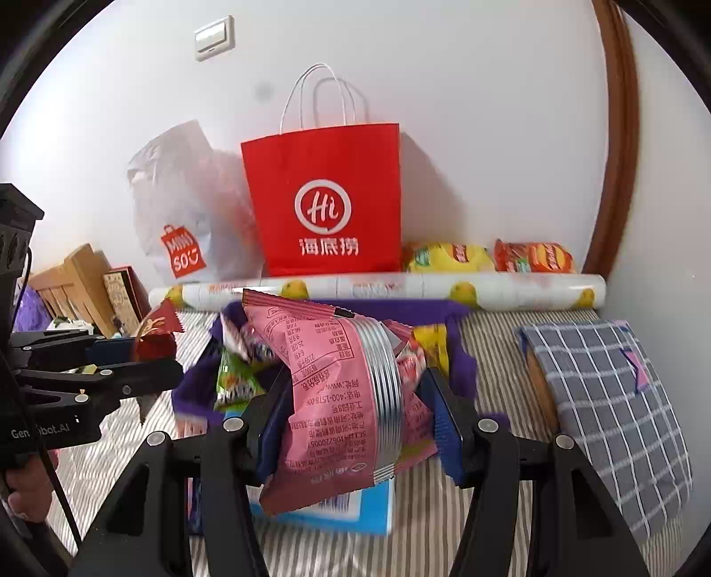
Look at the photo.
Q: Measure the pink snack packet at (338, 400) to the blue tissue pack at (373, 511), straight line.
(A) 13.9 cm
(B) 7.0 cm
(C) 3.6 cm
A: (A) 13.9 cm
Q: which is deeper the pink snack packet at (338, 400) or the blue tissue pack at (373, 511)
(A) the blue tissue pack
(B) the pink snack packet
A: (A) the blue tissue pack
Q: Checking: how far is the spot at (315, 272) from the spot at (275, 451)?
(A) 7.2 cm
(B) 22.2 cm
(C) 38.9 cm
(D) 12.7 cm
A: (C) 38.9 cm
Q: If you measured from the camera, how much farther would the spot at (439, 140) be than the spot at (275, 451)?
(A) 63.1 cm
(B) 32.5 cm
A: (B) 32.5 cm
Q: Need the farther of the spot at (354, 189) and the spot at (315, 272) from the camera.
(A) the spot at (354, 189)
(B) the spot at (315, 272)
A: (B) the spot at (315, 272)
